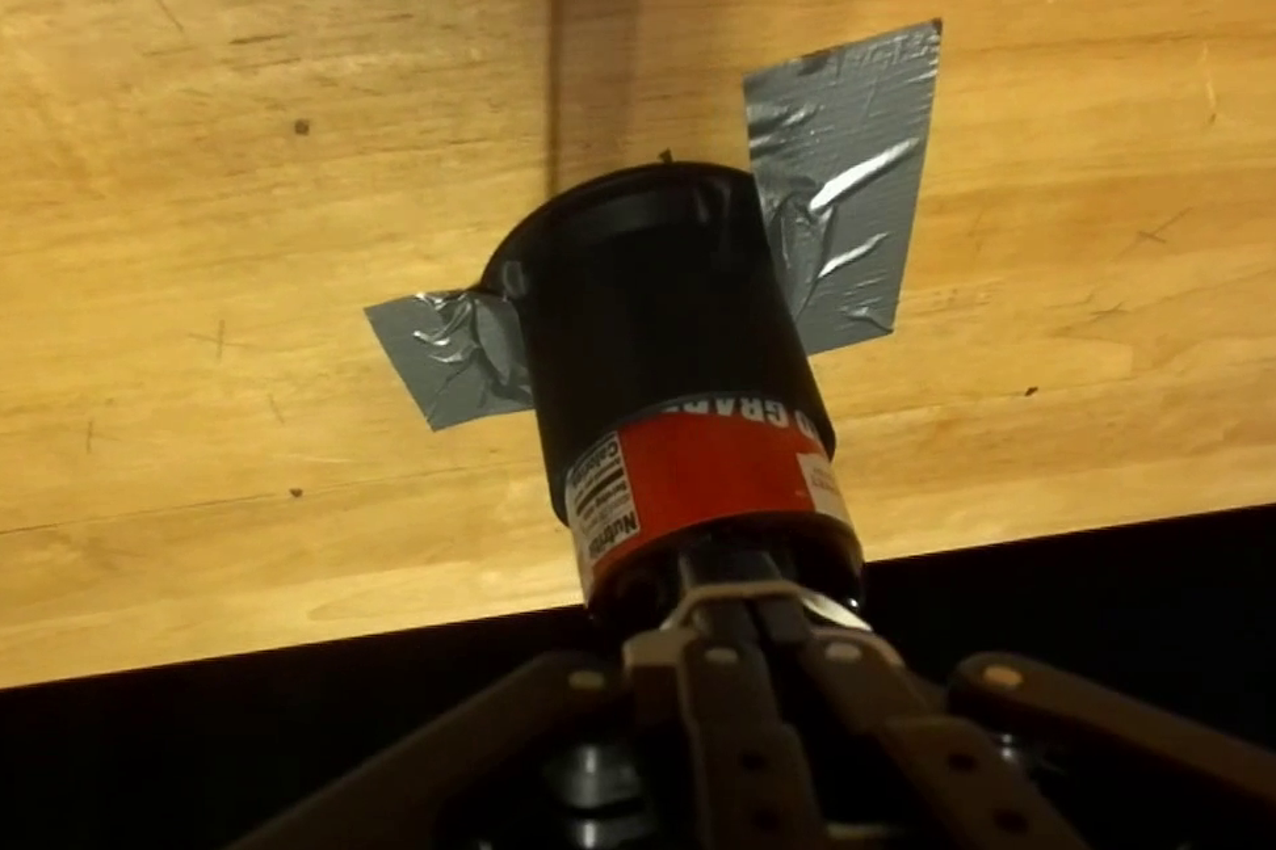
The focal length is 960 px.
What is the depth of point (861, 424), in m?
0.391
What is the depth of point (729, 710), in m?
0.108
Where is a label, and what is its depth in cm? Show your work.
Position in the image: (717, 461)
Opposite edges: (569, 520), (822, 445)
Size in the image = sqrt((822 - 569)^2 + (520 - 445)^2) = 264 px
Real size: about 6.3 cm
Distance = focal length * real size / size in the image = 960 * 6.3 / 264 = 22.9 cm
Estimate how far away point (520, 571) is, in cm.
45.9
